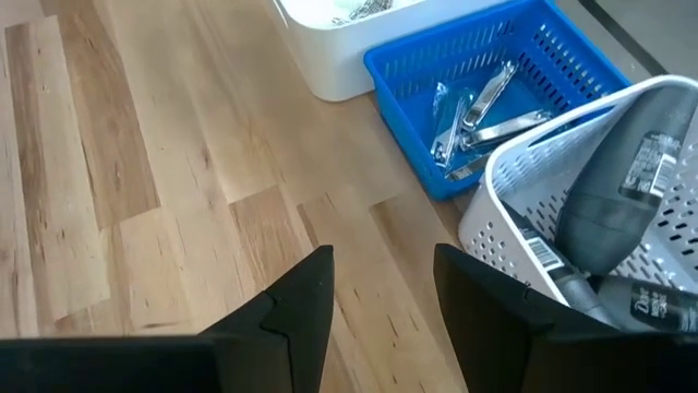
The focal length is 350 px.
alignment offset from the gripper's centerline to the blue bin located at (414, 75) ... 34 mm right; 47 mm up
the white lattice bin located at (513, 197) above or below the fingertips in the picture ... above
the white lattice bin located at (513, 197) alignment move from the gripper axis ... 99 mm right; 32 mm down
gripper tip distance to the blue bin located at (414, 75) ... 199 mm
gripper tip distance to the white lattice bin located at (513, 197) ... 171 mm
